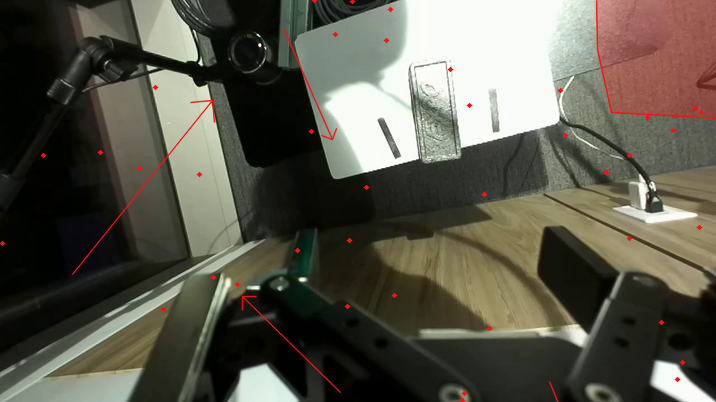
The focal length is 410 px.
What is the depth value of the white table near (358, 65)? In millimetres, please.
Approximately 546 mm.
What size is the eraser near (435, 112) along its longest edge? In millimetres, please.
Approximately 122 mm.
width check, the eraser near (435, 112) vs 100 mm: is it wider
No.
